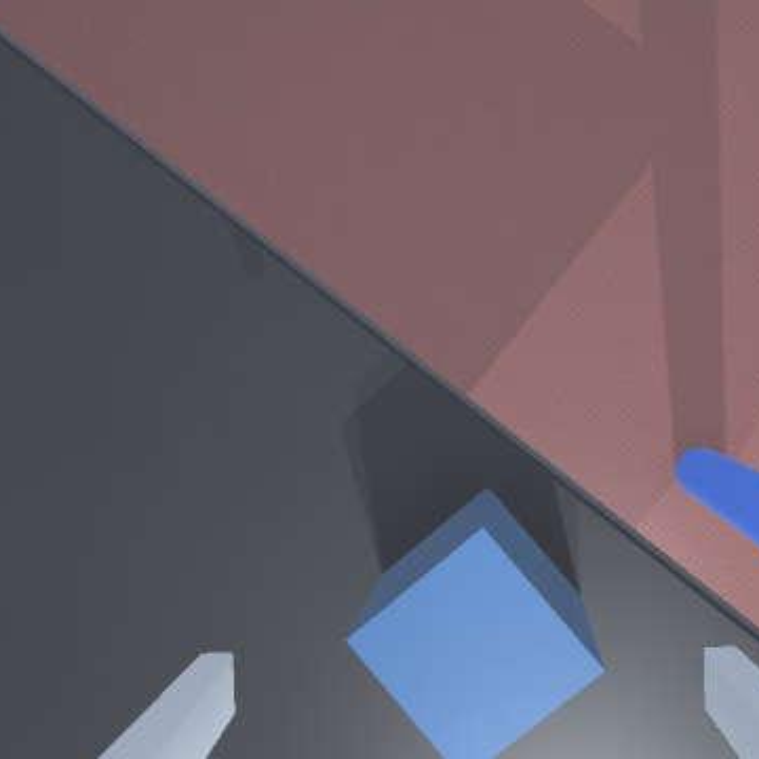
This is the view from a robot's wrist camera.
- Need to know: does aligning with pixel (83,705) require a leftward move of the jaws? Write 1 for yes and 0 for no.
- 1
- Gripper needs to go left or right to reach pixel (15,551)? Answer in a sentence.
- The side of the gripper that pixel (15,551) is on is the left.
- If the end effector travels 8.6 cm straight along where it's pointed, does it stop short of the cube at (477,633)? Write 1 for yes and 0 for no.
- 0
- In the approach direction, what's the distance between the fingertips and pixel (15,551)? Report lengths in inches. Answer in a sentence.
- Measured along the approach axis, the fingertips are short of pixel (15,551) by 4.4 in.
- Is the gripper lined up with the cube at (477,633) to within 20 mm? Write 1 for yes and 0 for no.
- 1
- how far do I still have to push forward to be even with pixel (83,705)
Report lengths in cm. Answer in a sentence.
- Pixel (83,705) lies ahead of the gripper tips, along the gripper axis, by 10.9 cm.
